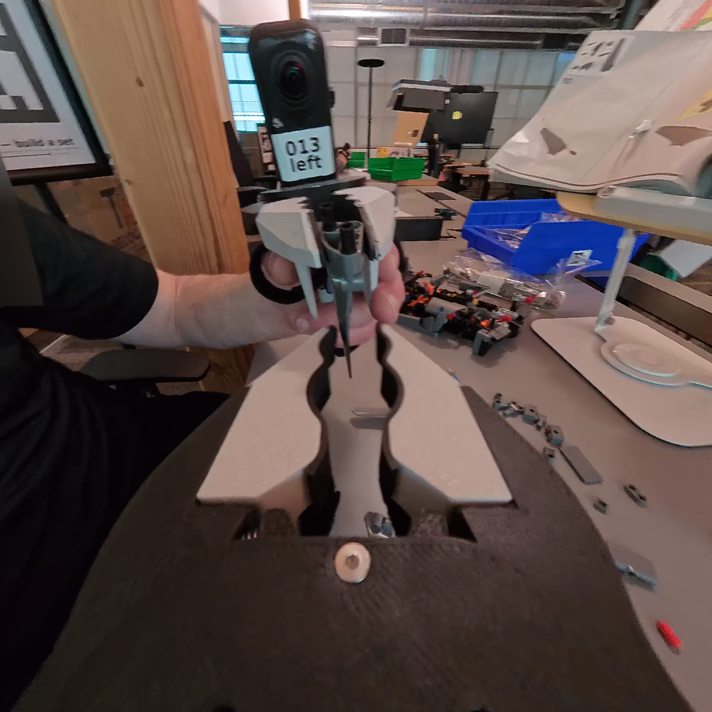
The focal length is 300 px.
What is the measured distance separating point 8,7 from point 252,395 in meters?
0.881

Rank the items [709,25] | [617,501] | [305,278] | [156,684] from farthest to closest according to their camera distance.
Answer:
[709,25], [617,501], [305,278], [156,684]

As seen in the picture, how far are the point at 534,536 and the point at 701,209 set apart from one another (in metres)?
0.350

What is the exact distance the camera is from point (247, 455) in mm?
71

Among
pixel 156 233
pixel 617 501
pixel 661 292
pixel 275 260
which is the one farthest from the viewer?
pixel 156 233

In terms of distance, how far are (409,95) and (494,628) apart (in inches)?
84.75

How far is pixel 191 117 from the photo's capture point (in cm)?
53.8

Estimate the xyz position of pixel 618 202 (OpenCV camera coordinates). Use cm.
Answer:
(26.1, -15.2, 29.6)

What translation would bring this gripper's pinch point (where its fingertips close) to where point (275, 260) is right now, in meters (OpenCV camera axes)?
(-0.050, -0.044, 0.031)

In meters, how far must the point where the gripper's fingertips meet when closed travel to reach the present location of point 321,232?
0.056

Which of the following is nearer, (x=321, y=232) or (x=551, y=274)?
(x=321, y=232)

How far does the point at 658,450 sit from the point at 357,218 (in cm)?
33.3

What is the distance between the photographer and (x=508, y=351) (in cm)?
38.5

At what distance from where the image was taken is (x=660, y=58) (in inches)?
13.12

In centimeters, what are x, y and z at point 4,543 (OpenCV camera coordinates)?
(-23.7, 12.7, 20.2)

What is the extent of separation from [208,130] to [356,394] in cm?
61.8

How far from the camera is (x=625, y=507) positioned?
222 mm

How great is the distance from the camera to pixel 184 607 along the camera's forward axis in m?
0.044

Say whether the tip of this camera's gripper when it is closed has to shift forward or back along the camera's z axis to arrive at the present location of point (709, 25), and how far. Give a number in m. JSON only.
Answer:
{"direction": "forward", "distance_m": 0.171}

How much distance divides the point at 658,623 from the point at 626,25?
1.246 meters

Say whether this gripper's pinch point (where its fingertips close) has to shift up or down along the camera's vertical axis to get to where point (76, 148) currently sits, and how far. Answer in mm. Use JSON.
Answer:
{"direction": "up", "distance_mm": 405}

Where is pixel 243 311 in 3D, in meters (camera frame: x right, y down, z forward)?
(-0.126, -0.049, 0.333)

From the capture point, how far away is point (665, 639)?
163 mm

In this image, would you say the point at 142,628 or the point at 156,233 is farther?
the point at 156,233

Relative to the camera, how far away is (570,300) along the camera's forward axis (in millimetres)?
505

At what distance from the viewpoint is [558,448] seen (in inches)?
10.46
